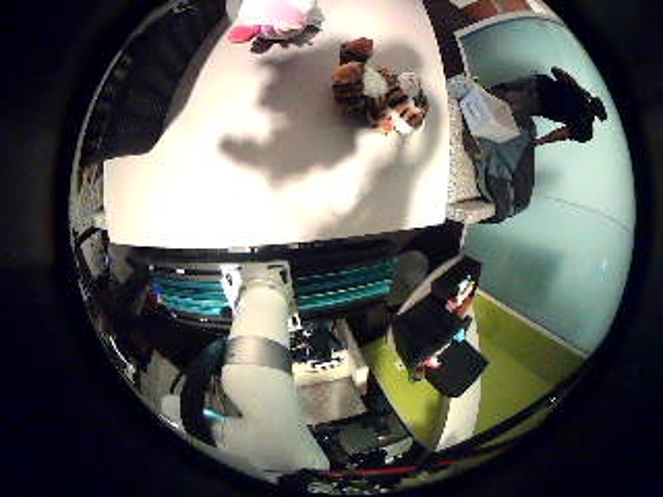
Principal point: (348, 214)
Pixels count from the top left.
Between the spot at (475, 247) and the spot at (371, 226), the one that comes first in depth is the spot at (371, 226).
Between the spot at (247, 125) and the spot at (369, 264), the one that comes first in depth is the spot at (247, 125).
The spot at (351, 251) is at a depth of 31.3cm.
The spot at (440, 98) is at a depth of 26.8cm.
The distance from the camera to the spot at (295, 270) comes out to 27.9cm.
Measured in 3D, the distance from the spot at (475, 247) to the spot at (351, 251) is 202.2cm.
